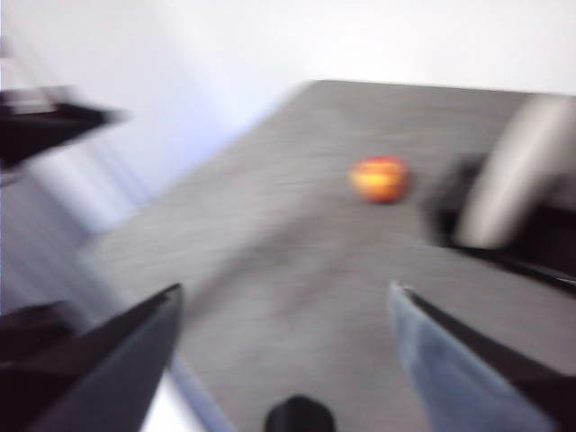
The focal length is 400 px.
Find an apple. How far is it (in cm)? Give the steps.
Position in the image: (380, 178)
Endpoints: (380, 156), (380, 203)
Apparent size = 203 - 156 = 47 px
Real size ≈ 7.5 cm
Distance = focal length × real size / apparent size = 400 × 7.5 / 47 = 63.8 cm
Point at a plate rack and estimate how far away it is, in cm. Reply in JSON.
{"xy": [540, 234], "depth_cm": 50.5}
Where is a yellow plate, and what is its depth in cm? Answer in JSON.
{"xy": [513, 172], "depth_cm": 37.8}
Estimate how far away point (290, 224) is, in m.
0.70
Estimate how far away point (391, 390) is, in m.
0.43
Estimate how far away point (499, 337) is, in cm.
43.5
